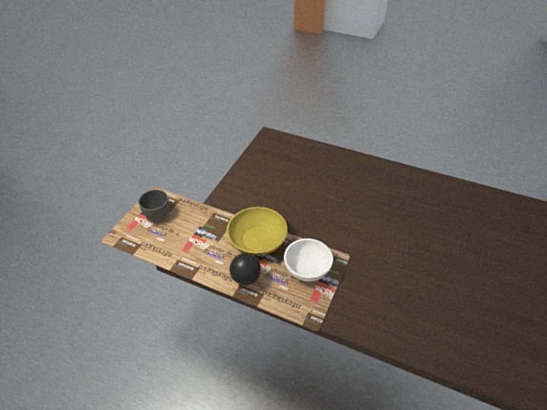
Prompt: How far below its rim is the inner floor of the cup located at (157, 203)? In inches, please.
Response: ~2.3 inches.

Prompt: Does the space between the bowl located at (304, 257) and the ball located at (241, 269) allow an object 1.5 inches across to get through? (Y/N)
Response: Y.

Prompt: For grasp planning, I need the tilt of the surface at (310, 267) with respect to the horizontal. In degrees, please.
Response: ~0 degrees.

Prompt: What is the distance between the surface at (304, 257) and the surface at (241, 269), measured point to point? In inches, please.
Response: ~6.4 inches.

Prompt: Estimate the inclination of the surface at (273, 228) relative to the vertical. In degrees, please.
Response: ~57 degrees.

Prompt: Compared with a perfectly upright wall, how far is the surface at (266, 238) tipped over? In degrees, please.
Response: ~90 degrees.

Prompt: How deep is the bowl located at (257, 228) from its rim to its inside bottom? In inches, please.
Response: ~1.4 inches.

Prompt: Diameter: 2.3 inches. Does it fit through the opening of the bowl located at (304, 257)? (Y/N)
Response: Y.

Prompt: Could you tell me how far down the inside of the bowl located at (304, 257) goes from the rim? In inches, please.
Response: ~1.4 inches.

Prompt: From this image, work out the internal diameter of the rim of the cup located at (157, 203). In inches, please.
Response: ~2.5 inches.

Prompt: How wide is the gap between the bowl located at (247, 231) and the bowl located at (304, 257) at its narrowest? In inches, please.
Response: ~0.7 inches.

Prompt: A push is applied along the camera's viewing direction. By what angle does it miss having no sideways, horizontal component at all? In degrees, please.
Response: ~44 degrees.

